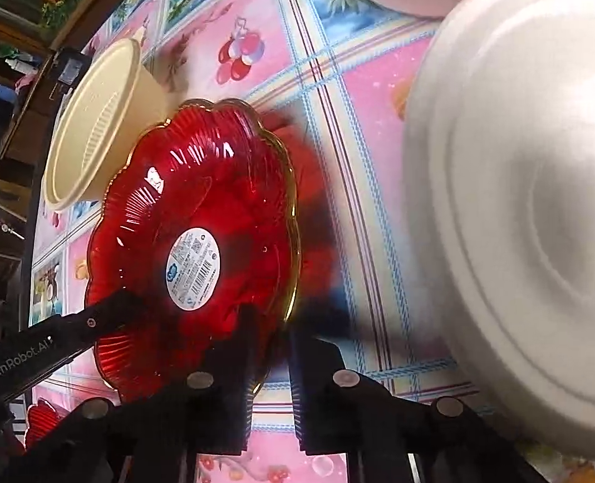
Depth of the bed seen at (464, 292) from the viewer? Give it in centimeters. Not in the image
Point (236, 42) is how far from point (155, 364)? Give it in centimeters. About 20.5 centimeters
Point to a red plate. (198, 231)
